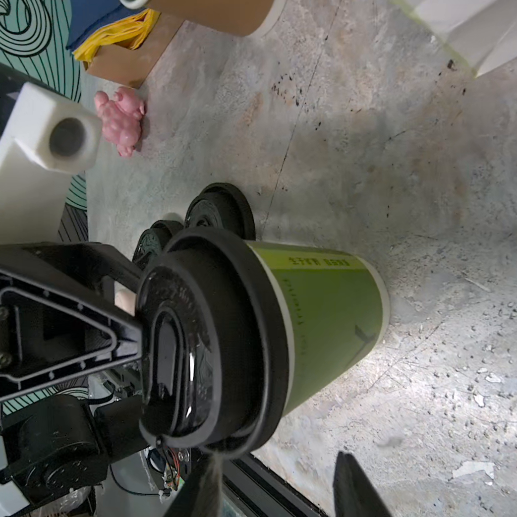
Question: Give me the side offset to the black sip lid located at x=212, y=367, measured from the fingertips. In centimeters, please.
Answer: left 1.9 centimeters

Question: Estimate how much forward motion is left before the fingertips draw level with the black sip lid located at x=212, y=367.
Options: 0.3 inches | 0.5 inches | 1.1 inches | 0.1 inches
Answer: 1.1 inches

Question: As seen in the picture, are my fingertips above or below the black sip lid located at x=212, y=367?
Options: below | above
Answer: below

